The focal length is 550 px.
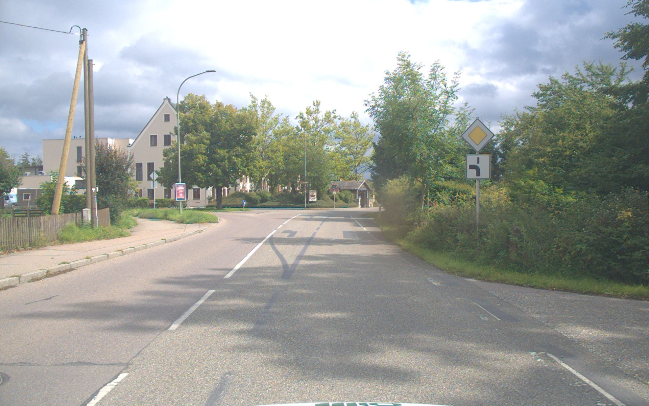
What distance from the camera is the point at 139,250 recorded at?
15575 millimetres

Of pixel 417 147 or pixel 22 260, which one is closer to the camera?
pixel 22 260

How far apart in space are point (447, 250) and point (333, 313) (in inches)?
330

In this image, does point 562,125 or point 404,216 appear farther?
point 562,125

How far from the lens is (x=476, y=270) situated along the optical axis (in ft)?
38.1

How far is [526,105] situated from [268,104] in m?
54.5

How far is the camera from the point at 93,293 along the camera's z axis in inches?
344

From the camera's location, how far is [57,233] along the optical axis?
17.6 m

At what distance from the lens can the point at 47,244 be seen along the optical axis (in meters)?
16.3

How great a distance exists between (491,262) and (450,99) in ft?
29.8

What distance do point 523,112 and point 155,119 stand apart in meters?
60.9

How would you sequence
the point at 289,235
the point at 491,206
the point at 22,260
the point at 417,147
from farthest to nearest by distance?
the point at 289,235 → the point at 417,147 → the point at 491,206 → the point at 22,260

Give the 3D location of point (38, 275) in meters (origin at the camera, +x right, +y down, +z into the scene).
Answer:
(-5.32, 1.31, 9.97)

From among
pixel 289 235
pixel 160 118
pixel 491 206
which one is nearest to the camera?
pixel 491 206

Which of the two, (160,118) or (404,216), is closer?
(404,216)

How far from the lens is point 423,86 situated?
62.8ft

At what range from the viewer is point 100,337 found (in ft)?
19.9

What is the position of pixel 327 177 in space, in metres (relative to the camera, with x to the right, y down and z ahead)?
(-0.36, -2.64, 69.24)

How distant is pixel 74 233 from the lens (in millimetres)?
18267

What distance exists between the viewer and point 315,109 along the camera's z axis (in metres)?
78.5

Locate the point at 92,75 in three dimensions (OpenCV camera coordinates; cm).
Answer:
(-910, -452, 2090)

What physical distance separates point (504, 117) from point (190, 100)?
39.3 m

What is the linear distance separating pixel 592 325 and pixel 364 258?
27.3 feet
